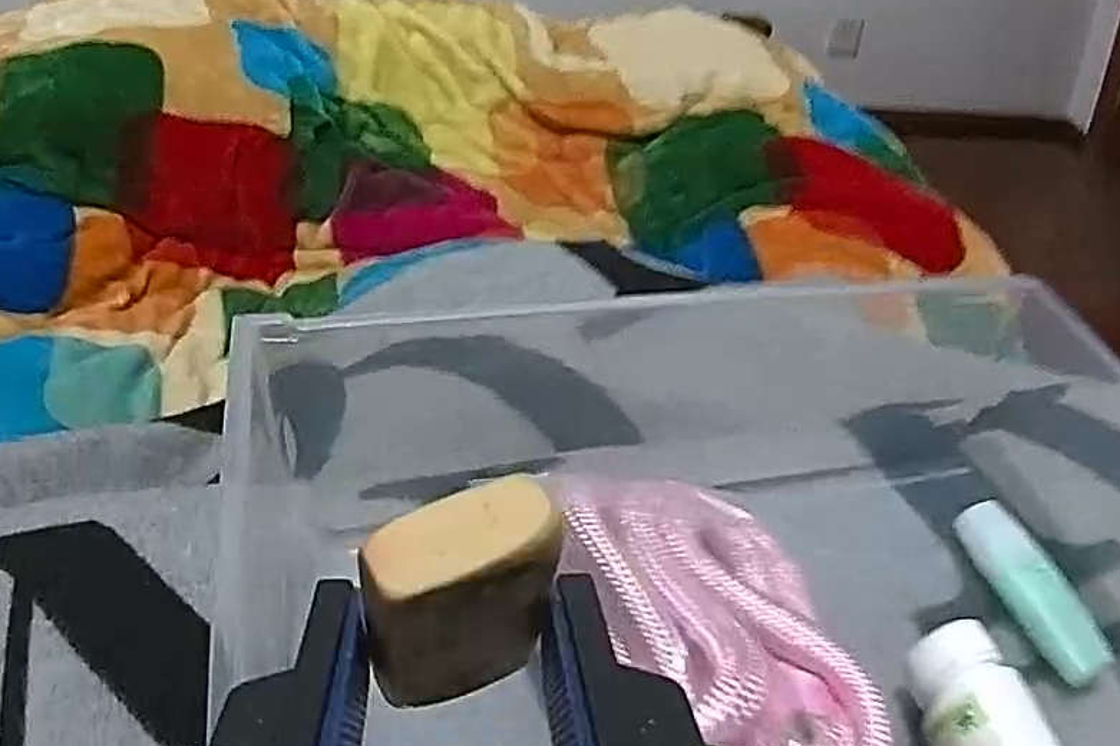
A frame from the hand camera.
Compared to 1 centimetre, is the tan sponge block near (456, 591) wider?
yep
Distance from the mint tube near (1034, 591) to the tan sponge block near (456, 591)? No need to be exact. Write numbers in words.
twenty-one centimetres
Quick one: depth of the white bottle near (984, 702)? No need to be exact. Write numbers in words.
eighteen centimetres
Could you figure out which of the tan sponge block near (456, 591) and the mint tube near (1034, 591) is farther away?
the mint tube
